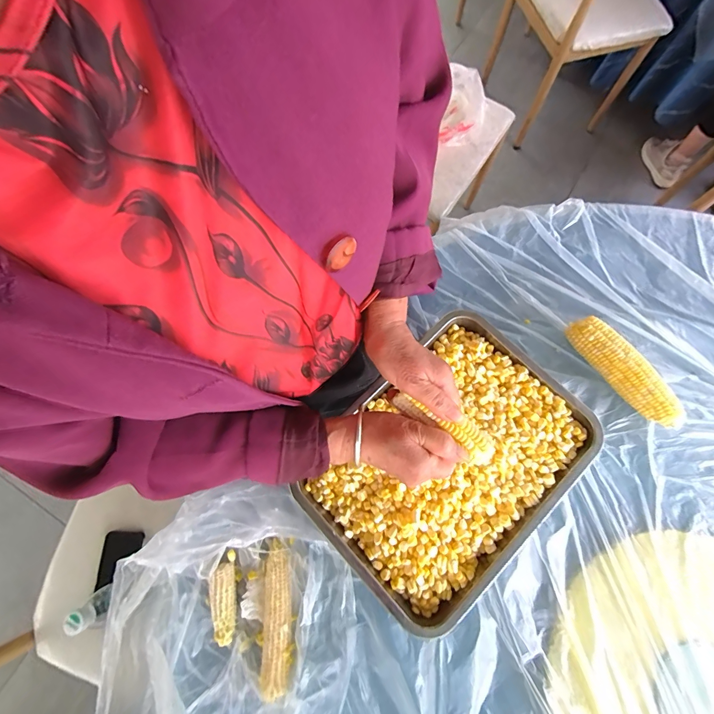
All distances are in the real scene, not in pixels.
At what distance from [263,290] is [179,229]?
63mm

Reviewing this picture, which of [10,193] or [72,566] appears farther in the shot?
[72,566]

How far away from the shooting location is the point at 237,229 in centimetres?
19.7

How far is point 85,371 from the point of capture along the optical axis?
19.3 cm

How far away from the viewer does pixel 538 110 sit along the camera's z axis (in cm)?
146.9

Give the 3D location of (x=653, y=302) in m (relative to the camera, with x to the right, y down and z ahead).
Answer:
(0.475, -0.088, 0.578)

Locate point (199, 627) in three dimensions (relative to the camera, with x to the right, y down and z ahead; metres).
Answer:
(-0.205, 0.353, 0.471)

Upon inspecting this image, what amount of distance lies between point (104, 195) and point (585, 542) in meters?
0.592

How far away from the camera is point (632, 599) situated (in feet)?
1.451

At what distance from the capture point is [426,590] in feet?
1.407

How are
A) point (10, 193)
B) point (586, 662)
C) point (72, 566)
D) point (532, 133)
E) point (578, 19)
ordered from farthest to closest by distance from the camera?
1. point (532, 133)
2. point (578, 19)
3. point (72, 566)
4. point (586, 662)
5. point (10, 193)

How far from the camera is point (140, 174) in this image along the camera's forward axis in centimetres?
15.6

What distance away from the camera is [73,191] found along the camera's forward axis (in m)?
0.141

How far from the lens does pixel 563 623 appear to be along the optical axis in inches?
17.29

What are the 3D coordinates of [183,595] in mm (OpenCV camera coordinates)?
(-224, 307, 465)

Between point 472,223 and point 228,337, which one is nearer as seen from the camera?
point 228,337

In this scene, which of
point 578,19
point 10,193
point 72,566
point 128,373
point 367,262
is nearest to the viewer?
point 10,193

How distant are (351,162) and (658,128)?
6.120 ft

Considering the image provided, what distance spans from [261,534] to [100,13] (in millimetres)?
452

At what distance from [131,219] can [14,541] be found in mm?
1598

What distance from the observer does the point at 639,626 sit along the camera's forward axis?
1.425 ft

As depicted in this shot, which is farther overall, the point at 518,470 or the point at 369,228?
the point at 518,470

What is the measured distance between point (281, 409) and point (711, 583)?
56.7 centimetres
